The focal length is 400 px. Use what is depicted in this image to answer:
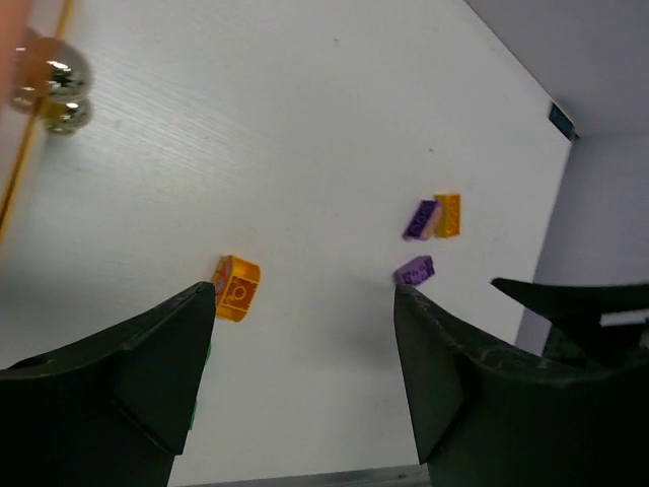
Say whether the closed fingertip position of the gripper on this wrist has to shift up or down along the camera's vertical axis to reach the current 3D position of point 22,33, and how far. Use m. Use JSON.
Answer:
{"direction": "up", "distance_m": 0.080}

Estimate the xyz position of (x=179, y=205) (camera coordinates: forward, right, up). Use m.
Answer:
(0.387, -0.133, 0.041)

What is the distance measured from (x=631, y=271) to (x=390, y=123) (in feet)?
1.834

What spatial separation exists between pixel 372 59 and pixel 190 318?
45.6 centimetres

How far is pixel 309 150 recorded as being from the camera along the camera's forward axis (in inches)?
18.06

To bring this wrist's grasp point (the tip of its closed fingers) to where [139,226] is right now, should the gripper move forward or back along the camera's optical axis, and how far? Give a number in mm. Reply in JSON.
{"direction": "forward", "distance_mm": 220}

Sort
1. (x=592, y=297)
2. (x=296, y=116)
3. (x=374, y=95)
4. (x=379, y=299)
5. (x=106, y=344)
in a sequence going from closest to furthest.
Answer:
1. (x=106, y=344)
2. (x=592, y=297)
3. (x=296, y=116)
4. (x=374, y=95)
5. (x=379, y=299)

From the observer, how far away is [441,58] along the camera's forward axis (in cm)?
55.3

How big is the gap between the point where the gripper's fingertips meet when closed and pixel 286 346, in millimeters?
350

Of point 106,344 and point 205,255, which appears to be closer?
point 106,344

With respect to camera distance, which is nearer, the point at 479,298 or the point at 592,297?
the point at 592,297

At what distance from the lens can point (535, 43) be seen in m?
0.601

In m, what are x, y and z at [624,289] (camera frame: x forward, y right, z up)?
(0.324, 0.253, -0.035)

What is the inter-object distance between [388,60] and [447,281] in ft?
1.127

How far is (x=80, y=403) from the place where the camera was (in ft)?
0.223

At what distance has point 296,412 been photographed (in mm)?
508

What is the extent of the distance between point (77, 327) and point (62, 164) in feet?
0.466

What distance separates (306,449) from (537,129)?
668mm

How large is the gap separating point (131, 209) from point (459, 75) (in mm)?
488

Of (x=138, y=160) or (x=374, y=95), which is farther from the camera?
(x=374, y=95)

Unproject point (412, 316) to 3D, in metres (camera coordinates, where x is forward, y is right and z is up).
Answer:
(0.120, 0.029, -0.021)

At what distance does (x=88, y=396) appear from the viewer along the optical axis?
0.070m

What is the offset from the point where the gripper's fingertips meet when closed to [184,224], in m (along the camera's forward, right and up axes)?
(0.243, -0.126, 0.039)

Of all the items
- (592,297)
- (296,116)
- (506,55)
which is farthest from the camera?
(506,55)

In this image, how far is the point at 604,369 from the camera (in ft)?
1.026

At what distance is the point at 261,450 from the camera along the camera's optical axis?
486 mm

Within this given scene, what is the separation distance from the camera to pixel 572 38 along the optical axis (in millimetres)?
568
